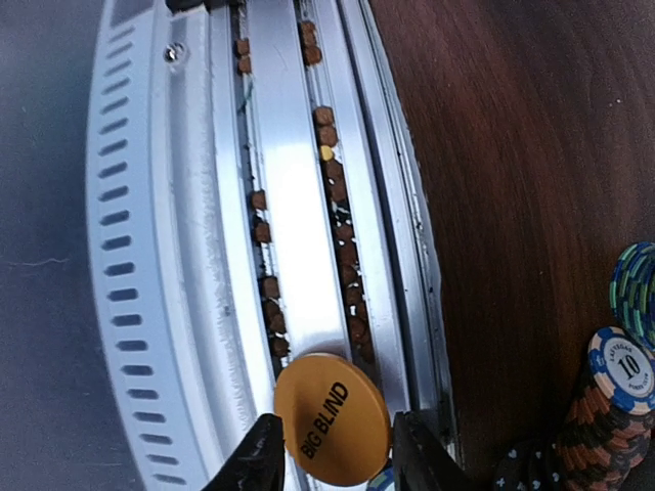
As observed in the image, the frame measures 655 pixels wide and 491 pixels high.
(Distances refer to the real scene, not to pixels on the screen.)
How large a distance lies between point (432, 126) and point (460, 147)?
1.3cm

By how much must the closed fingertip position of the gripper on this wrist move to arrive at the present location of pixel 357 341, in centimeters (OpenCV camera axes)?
(0.8, -1.9, 3.0)

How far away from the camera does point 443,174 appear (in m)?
0.120

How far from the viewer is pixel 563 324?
112 mm

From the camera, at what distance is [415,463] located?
0.073 m

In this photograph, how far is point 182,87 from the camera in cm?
13.0

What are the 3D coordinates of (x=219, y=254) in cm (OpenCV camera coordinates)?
(-4.2, 0.4, 12.5)

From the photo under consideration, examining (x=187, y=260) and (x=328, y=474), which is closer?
(x=328, y=474)

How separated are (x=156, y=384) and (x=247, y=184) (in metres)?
0.091

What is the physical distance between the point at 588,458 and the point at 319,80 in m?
0.177

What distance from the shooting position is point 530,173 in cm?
11.6

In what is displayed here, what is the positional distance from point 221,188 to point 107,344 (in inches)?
3.41

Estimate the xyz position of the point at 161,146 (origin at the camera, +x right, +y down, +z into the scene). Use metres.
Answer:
(-0.071, -0.040, 0.129)

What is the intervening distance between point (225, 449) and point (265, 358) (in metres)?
0.045

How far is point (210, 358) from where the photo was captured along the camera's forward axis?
123 millimetres

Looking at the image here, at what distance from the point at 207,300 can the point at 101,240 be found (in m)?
0.059

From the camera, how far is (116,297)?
12.8cm

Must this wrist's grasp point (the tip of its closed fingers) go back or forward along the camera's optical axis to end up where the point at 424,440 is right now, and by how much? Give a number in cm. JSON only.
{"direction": "back", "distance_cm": 1.9}

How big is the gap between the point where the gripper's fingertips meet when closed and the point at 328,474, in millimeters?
25

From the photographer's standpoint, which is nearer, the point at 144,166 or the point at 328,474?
the point at 328,474

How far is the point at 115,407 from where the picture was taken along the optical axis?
12.5 centimetres

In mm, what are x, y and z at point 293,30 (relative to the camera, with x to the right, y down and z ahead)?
(-17, -91, 129)

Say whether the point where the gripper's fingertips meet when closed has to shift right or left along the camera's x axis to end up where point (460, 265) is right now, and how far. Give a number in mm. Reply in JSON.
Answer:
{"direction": "right", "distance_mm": 44}

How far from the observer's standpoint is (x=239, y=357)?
12.2 cm
